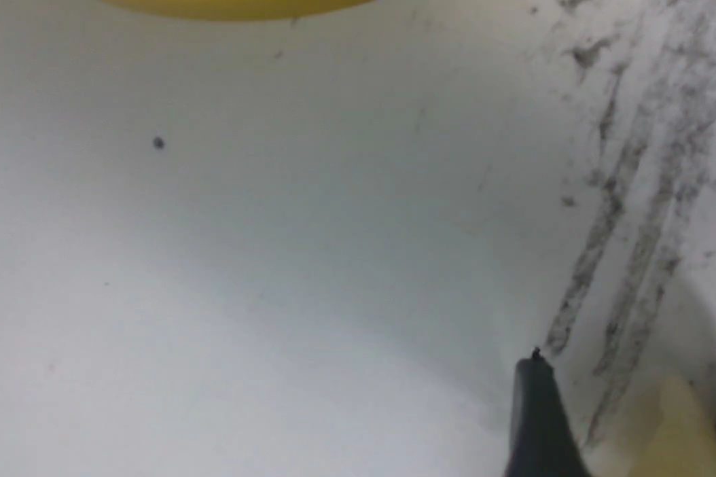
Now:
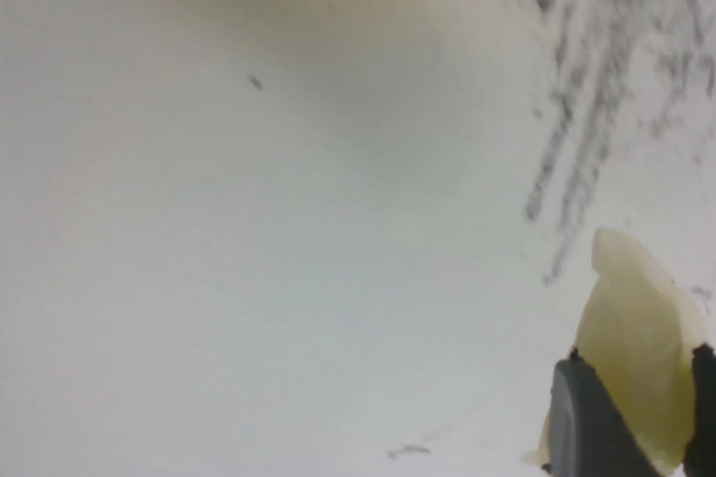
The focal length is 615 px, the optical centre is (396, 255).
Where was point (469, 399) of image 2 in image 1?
out of view
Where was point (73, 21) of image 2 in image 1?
out of view
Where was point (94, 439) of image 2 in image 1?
out of view
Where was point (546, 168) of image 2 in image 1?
[583, 278]
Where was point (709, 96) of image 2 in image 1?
out of view
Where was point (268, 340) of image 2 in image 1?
out of view
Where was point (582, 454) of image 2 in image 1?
on the gripper
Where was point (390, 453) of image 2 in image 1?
out of view
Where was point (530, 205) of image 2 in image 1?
[557, 332]
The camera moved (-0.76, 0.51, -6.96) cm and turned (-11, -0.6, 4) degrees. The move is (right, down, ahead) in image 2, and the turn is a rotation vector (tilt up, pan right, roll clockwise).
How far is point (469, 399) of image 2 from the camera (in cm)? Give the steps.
Same point in image 1: out of view, so can't triangulate
Depth by eye ~ 23.1 cm
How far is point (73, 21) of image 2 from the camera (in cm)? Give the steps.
Same point in image 1: out of view, so can't triangulate
Depth by eye ~ 21.9 cm
